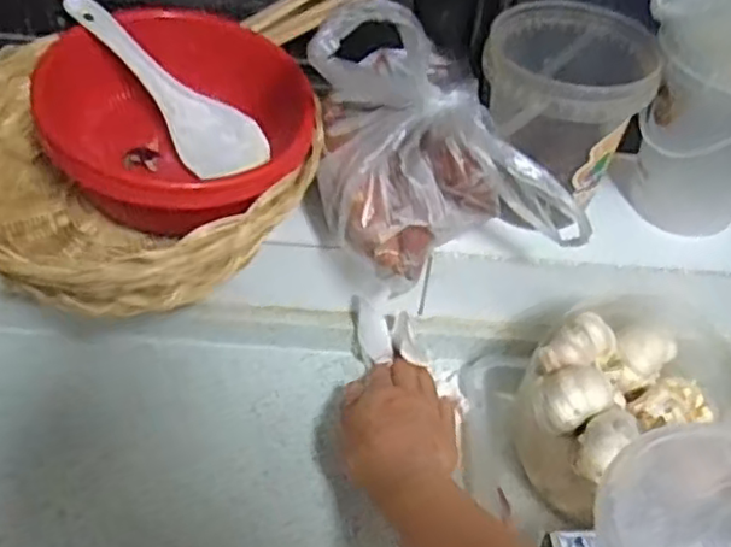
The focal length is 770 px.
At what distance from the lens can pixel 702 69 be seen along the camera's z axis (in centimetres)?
50.9

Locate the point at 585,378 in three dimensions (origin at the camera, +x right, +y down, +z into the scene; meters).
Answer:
(0.145, 0.069, 0.504)

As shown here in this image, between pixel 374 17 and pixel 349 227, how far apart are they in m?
0.140

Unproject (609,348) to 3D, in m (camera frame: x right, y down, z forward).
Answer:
(0.172, 0.053, 0.540)

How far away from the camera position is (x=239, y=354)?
62.1 centimetres

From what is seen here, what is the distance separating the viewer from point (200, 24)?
0.561m

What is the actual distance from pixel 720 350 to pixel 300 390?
0.319 meters

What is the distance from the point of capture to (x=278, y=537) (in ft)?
1.722

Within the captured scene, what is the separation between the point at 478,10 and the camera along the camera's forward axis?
0.634 metres

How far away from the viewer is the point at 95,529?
0.527 metres

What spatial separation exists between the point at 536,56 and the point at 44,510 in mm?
491

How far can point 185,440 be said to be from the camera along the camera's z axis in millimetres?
569

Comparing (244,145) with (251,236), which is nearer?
(251,236)

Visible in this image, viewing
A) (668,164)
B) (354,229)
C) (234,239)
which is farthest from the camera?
(668,164)

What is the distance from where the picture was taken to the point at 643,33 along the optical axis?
540mm

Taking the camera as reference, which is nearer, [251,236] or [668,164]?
[251,236]

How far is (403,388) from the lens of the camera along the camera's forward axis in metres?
0.564

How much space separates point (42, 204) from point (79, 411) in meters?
0.158

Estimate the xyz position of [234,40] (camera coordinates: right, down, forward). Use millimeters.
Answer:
(-94, -168, 566)

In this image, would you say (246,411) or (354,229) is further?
(246,411)

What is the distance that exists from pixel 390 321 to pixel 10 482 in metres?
0.302

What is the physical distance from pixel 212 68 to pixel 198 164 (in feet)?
0.244

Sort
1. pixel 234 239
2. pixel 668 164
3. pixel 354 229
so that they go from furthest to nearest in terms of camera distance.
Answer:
pixel 668 164
pixel 354 229
pixel 234 239
